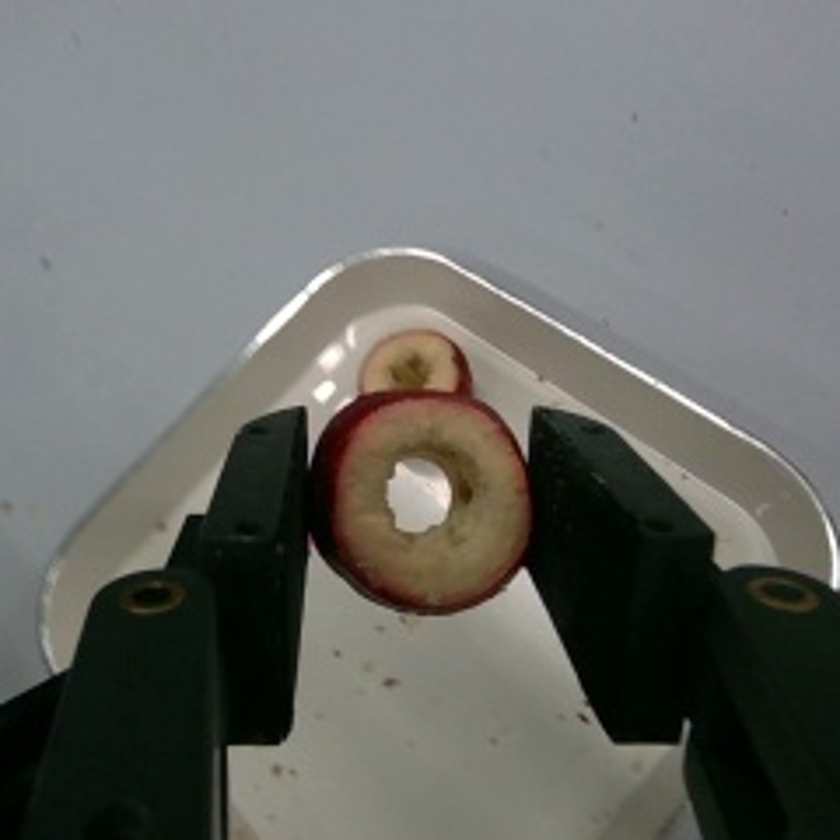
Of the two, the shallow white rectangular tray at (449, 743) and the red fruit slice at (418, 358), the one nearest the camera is the shallow white rectangular tray.
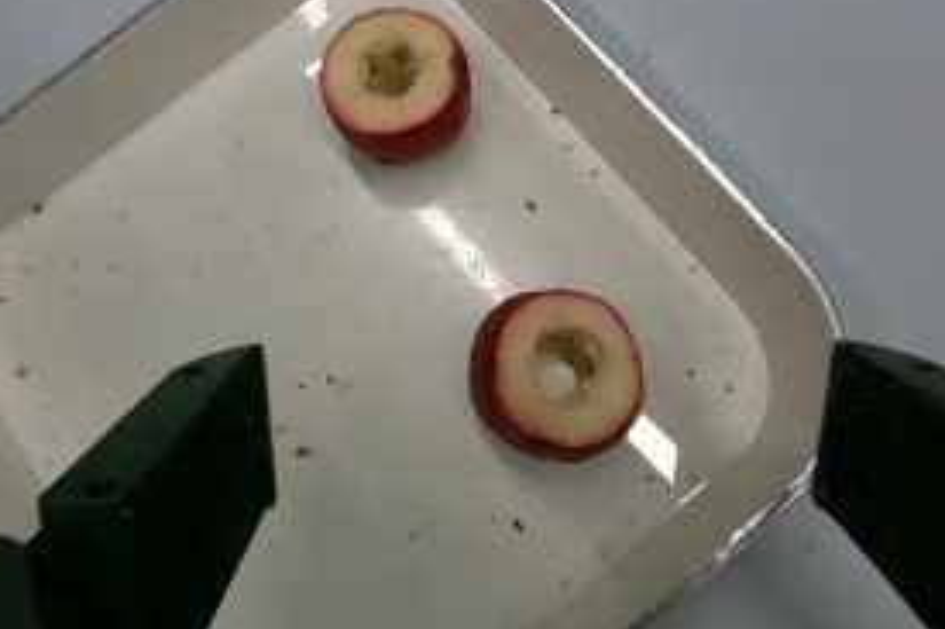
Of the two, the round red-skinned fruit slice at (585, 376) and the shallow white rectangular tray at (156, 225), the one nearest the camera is the round red-skinned fruit slice.
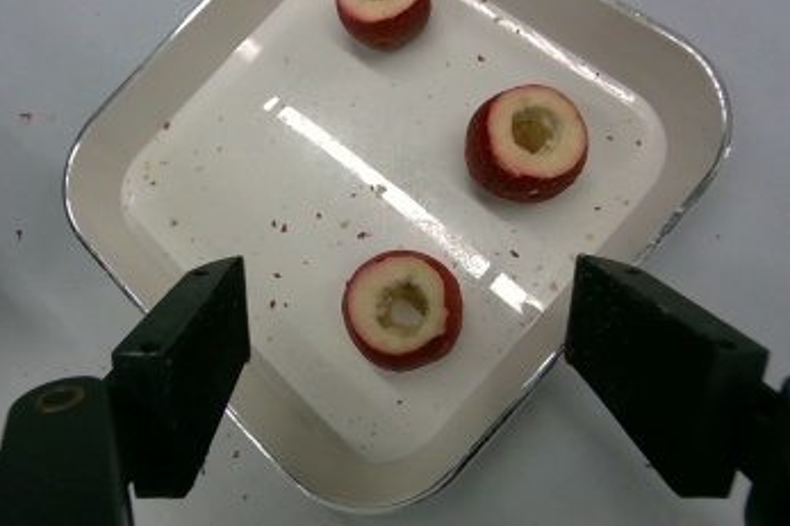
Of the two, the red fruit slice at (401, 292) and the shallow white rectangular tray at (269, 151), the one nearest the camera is the red fruit slice.
